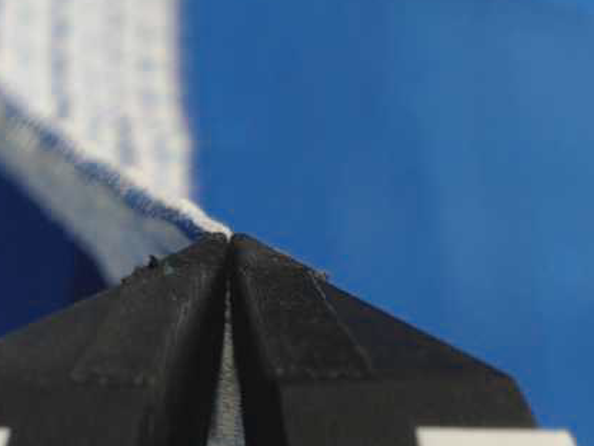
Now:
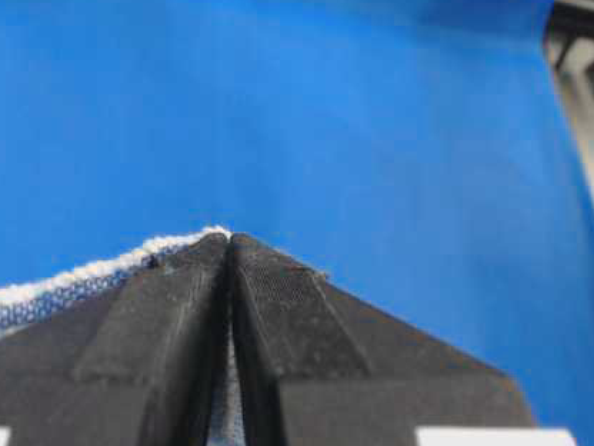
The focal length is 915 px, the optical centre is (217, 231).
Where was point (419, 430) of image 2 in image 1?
on the gripper
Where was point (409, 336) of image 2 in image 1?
on the gripper
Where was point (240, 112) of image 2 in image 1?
out of view
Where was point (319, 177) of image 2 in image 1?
out of view
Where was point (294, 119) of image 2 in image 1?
out of view
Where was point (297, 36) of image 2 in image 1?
out of view
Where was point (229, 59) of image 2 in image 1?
out of view
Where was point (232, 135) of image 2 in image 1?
out of view
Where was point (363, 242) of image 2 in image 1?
out of view
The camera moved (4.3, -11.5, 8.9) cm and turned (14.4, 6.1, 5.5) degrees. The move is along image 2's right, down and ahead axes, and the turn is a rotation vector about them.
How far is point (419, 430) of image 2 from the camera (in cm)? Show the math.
Same point in image 1: it moves with the camera, so can't triangulate
Estimated depth ≈ 8.3 cm
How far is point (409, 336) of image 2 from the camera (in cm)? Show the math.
Same point in image 1: it moves with the camera, so can't triangulate
Estimated depth ≈ 10.7 cm
